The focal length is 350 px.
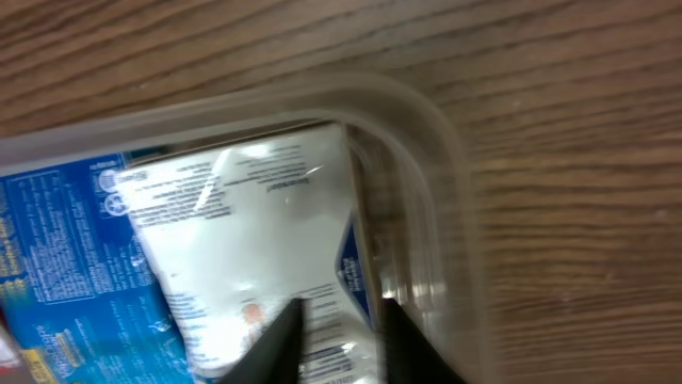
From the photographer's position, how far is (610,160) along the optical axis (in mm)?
147

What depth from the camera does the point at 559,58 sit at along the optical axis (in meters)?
0.137

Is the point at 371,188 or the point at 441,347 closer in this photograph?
the point at 371,188

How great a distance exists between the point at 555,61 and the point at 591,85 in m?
0.018

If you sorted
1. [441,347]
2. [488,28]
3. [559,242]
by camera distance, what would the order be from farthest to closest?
[441,347] > [559,242] > [488,28]

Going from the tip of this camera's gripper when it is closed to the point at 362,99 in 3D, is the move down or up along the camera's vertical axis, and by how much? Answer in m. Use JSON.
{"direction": "up", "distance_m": 0.074}

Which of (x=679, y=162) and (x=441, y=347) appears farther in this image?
(x=441, y=347)

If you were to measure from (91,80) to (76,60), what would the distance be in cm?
1.0

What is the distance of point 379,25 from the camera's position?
139 millimetres

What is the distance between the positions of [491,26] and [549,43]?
0.024 m

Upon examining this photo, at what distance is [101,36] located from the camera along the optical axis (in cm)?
15.0

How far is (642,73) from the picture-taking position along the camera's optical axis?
13.6 centimetres

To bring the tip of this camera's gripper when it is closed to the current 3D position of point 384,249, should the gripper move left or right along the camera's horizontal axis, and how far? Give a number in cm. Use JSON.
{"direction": "right", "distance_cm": 2.2}

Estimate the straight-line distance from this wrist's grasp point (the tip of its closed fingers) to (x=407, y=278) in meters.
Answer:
0.084

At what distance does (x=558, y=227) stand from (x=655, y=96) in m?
0.064

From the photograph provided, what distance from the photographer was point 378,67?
0.472 feet

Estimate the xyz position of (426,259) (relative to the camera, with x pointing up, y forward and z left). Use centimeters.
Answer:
(-3.3, 16.7, -4.3)

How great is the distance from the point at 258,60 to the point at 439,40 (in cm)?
7.6

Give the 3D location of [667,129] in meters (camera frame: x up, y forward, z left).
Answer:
(0.025, 0.141, -0.136)

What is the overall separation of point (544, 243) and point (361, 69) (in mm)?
115

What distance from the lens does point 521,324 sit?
0.566 ft

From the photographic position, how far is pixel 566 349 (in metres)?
0.174

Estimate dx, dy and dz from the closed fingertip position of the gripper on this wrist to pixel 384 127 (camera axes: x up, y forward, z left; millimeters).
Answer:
(62, 56, -20)

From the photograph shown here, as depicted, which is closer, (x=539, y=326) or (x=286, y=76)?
(x=286, y=76)

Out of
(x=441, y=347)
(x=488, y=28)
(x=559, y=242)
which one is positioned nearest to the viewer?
(x=488, y=28)

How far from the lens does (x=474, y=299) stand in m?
0.171

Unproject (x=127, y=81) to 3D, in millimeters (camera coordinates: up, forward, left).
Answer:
(49, 154, 95)
